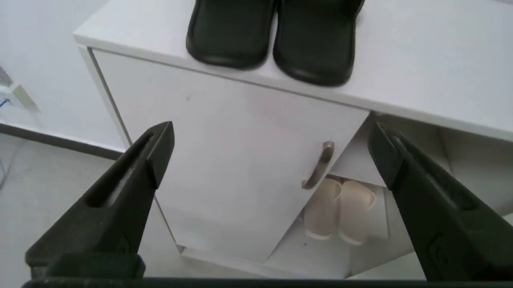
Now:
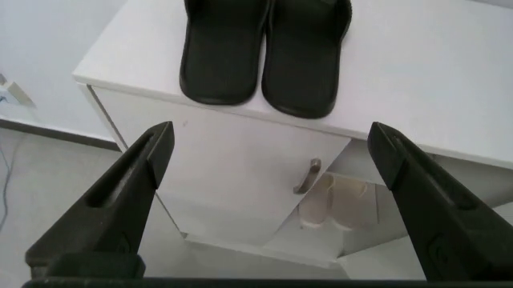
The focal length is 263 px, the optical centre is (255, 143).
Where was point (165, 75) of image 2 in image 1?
[171, 39]
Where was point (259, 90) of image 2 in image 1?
[270, 57]
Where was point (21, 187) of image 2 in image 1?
[14, 195]
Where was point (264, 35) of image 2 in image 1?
[275, 10]
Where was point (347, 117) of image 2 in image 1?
[365, 87]
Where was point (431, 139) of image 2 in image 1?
[459, 111]
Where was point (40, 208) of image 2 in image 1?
[32, 217]
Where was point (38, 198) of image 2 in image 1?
[30, 207]
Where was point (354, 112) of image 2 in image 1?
[373, 83]
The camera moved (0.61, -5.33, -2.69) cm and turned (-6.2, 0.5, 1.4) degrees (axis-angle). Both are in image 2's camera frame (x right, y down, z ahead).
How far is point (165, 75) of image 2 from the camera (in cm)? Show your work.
Match in image 1: (171, 39)
Lens distortion: small
Without the rotation = (171, 39) rotated by (6.2, -0.5, -1.4) degrees = (161, 6)
Parallax in y = 6 - 75 = -69 px
Pixels from centre = 6 - 143 = -137 px
Depth = (focal length × move down - pixels from centre × move ahead) / parallax = (263 × (-5.33) - (-137) × (-2.69)) / (-69) = (-1401.79 - 368.53) / (-69) = -1770.32 / (-69) = 25.7 cm
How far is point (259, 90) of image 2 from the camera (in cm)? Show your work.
Match in image 1: (270, 57)
Lens distortion: small
Without the rotation = (270, 57) rotated by (6.2, -0.5, -1.4) degrees = (266, 24)
Parallax in y = 24 - 90 = -66 px
Pixels from centre = 24 - 143 = -119 px
Depth = (focal length × move down - pixels from centre × move ahead) / parallax = (263 × (-5.33) - (-119) × (-2.69)) / (-66) = (-1401.79 - 320.11) / (-66) = -1721.9 / (-66) = 26.1 cm
